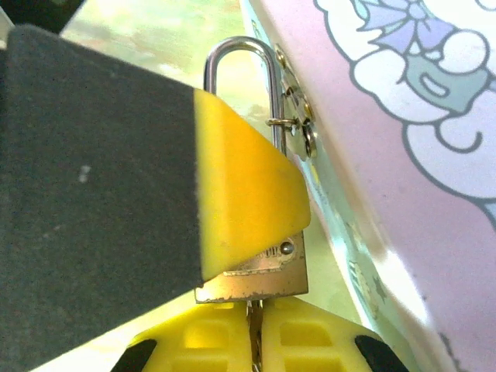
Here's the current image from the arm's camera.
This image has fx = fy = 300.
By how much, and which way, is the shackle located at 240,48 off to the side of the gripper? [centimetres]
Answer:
0.5 centimetres left.
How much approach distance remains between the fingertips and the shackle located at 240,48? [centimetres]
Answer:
3.7 centimetres.
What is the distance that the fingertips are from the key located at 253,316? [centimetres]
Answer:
1.8 centimetres.
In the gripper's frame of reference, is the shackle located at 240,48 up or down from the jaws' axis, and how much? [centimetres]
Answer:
7.2 centimetres up.
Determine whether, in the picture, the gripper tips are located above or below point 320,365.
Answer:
Above.
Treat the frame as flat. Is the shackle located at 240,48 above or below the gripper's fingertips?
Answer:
Above.
